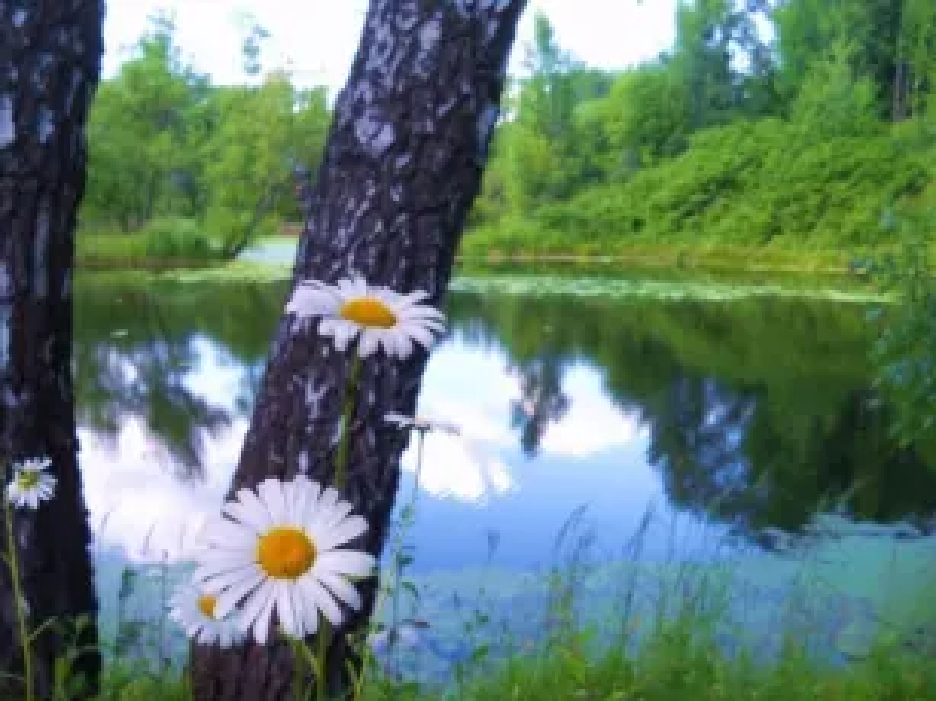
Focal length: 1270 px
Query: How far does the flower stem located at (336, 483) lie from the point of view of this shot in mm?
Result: Close to 516mm.
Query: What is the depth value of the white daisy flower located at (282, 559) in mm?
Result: The white daisy flower located at (282, 559) sits about 520mm away.
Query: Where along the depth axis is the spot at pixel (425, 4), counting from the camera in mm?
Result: The depth is 712mm.
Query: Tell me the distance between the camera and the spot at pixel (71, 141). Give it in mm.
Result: 703mm, roughly.
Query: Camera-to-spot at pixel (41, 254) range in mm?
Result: Estimated at 703mm.
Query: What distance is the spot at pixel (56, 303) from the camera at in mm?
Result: About 712mm.
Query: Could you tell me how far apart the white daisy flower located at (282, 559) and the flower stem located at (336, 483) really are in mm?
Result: Around 39mm, point to point.
